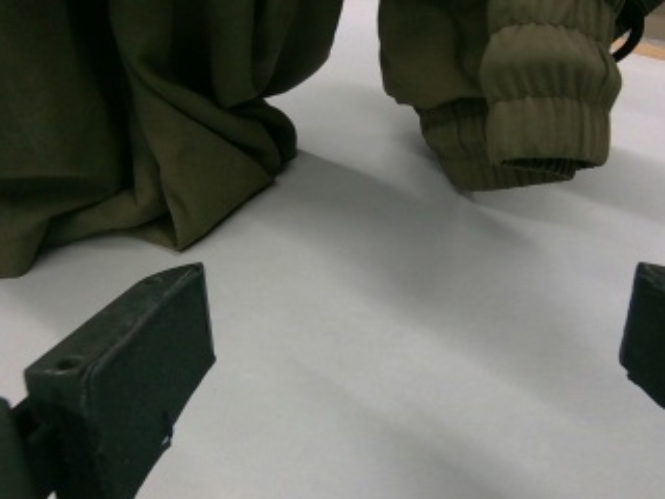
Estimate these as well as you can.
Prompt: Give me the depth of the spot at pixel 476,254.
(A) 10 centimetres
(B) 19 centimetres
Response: (B)

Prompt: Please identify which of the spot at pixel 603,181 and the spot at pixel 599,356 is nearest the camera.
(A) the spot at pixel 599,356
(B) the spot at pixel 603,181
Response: (A)

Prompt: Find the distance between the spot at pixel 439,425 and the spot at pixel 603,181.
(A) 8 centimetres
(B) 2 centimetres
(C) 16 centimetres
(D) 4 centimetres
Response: (C)

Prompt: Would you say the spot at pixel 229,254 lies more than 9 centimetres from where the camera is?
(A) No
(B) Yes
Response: (B)

